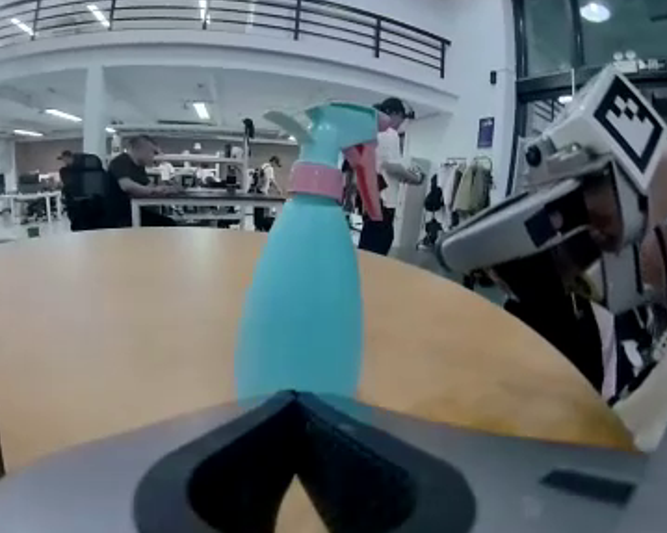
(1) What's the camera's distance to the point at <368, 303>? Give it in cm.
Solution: 35.7 cm
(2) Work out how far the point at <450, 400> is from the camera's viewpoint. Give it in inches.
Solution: 7.5 in
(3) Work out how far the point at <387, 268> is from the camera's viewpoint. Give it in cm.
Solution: 53.8 cm
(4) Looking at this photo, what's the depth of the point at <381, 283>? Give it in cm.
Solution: 44.5 cm
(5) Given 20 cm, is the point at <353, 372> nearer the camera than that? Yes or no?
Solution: yes
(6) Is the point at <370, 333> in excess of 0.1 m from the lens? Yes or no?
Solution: yes
